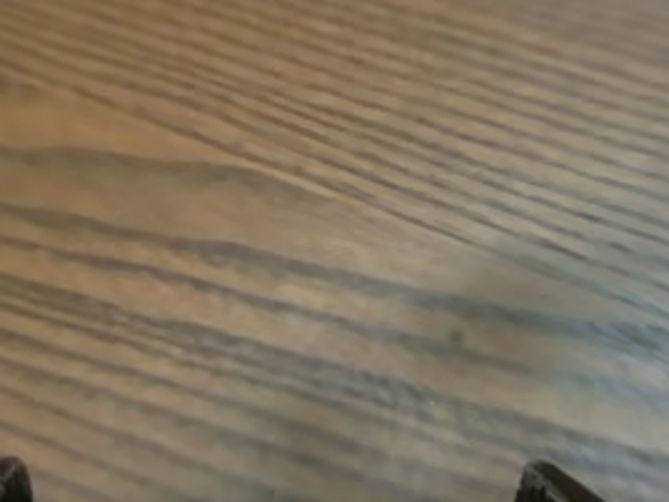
[INFO] the spot at pixel 36,325 camera range (cm): 20
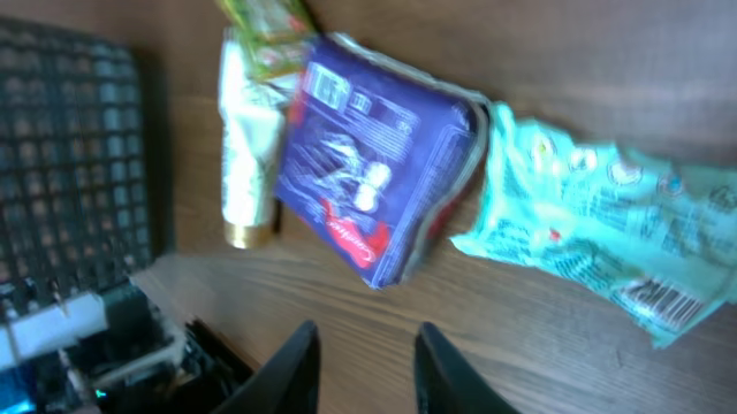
[INFO] the spot at pixel 637,367 camera range (cm): 19
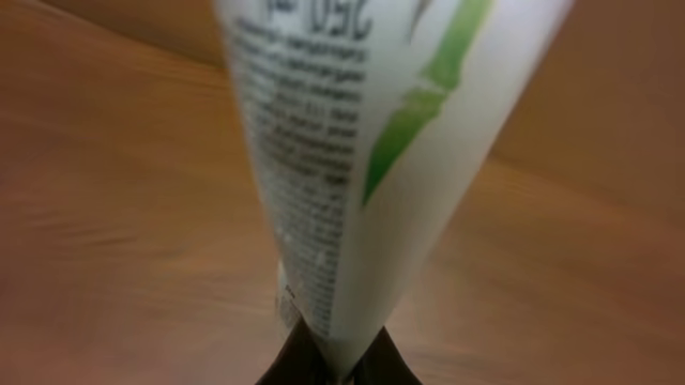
[INFO] the spot at pixel 404,326 camera range (cm): 37
